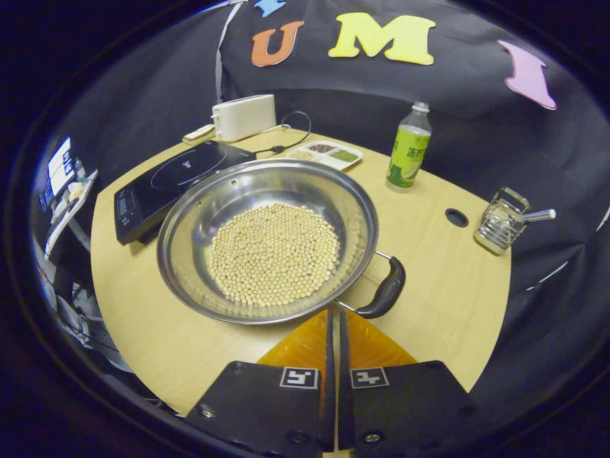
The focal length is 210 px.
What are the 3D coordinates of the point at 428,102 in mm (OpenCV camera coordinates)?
(332, -420, 392)

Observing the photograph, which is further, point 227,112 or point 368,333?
point 227,112

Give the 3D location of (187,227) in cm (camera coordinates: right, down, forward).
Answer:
(-17.0, -0.4, 25.6)

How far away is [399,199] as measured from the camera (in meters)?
0.369

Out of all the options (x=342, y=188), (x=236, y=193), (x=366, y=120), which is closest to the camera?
(x=342, y=188)

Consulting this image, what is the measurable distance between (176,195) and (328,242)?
0.307 metres

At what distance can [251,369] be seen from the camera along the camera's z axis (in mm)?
66

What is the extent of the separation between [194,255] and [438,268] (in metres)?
0.349

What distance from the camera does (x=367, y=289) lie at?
9.42 inches

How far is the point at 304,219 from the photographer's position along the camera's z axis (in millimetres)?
299

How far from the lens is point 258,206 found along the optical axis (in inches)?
12.55

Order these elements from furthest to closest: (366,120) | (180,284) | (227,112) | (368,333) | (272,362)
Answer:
(366,120) → (227,112) → (180,284) → (368,333) → (272,362)

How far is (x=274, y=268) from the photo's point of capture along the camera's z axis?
25.1 centimetres

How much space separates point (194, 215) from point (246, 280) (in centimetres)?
13.5

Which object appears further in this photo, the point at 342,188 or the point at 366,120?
the point at 366,120

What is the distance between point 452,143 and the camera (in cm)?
42.6

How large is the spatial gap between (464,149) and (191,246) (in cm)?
69.3

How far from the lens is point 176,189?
34.8 cm

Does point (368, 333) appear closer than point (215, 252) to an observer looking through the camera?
Yes

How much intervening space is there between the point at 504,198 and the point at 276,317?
41.0 centimetres

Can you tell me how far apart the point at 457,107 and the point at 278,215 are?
1.892 ft

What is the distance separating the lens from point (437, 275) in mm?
239

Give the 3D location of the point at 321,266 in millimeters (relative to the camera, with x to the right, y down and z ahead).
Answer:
(19, 53, 246)
